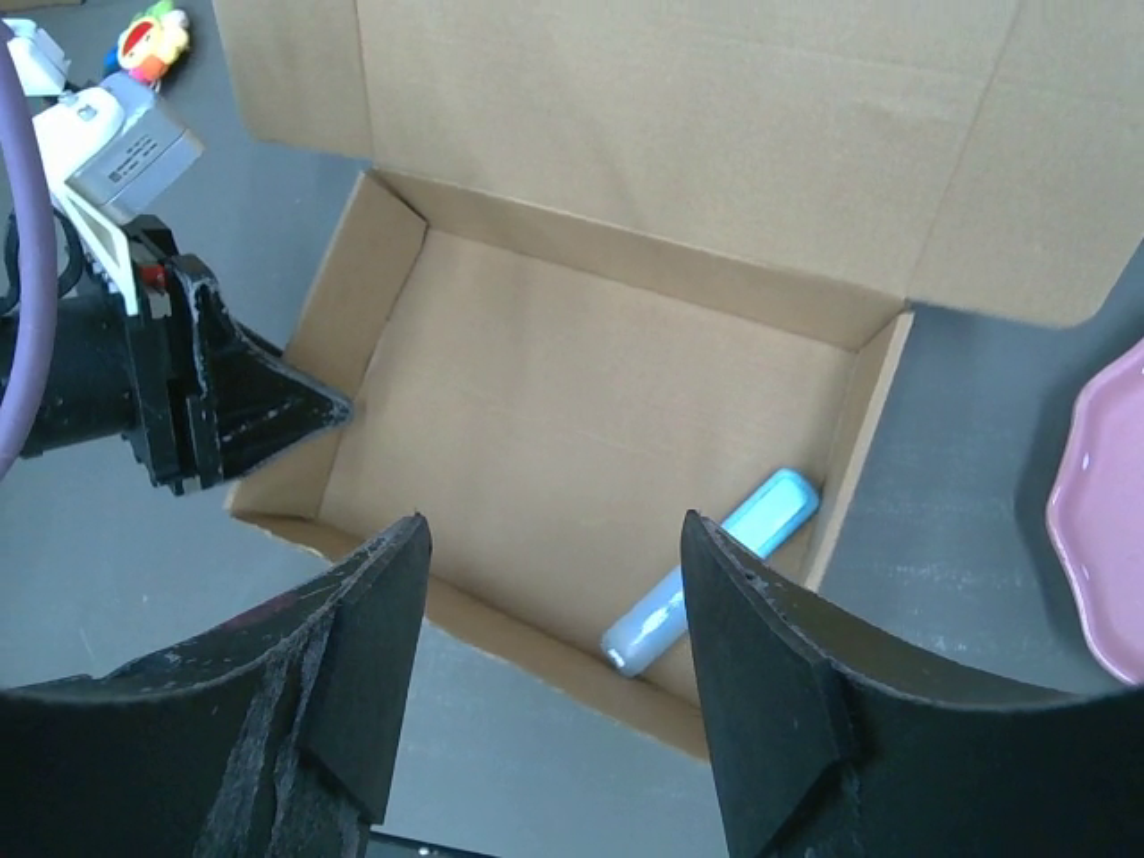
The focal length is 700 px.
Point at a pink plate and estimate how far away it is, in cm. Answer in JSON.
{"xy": [1094, 517], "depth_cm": 27.1}
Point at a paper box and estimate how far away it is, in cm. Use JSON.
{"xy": [637, 245], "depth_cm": 30.9}
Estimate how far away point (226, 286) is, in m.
0.434
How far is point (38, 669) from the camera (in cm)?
42.9
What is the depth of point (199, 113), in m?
0.464
